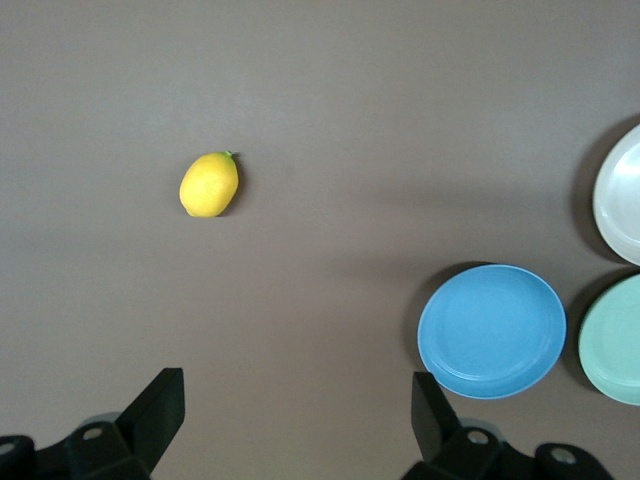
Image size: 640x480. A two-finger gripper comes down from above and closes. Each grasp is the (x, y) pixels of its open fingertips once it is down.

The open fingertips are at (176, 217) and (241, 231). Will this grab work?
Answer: No

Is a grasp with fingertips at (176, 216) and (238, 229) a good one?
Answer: No

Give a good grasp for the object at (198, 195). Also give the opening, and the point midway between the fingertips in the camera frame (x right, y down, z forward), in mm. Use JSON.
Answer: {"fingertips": [[203, 150], [220, 219]], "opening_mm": 90, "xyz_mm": [-142, -75, 497]}

